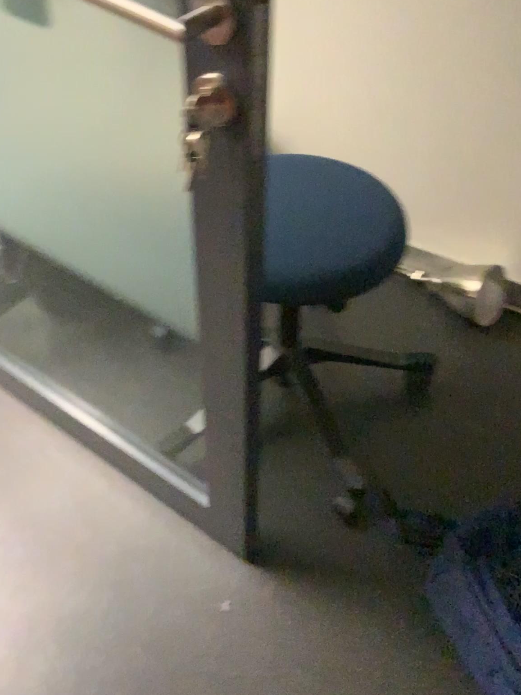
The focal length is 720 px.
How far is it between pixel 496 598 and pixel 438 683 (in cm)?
19

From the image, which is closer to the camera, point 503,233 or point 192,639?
point 192,639

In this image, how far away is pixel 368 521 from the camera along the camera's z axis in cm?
145

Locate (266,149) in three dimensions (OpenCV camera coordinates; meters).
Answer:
(0.01, -0.23, 0.84)

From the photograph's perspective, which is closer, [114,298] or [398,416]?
[398,416]

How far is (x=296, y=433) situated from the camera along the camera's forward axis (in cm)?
162

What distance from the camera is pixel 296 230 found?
49.6 inches

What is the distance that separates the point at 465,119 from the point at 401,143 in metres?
0.18

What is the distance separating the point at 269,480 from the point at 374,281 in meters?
0.52

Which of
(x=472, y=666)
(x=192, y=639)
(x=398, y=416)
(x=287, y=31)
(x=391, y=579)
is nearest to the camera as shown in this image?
(x=472, y=666)

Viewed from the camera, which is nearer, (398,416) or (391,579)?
(391,579)

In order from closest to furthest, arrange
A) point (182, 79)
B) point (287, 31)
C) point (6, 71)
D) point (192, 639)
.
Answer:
point (182, 79) < point (6, 71) < point (192, 639) < point (287, 31)

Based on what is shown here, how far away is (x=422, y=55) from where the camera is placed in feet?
5.30

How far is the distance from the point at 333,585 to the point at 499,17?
3.89 ft

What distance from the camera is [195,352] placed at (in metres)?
1.11

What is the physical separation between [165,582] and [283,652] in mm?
248

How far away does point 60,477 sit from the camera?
151 cm

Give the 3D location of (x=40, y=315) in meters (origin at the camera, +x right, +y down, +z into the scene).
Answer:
(-0.57, -0.08, 1.85)

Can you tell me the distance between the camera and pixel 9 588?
1.34 metres

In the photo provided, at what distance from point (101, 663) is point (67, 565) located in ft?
0.65

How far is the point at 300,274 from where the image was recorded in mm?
1193

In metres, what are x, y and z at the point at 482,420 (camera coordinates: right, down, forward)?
(0.50, 0.16, 1.63)

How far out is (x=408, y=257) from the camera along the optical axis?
1969 mm
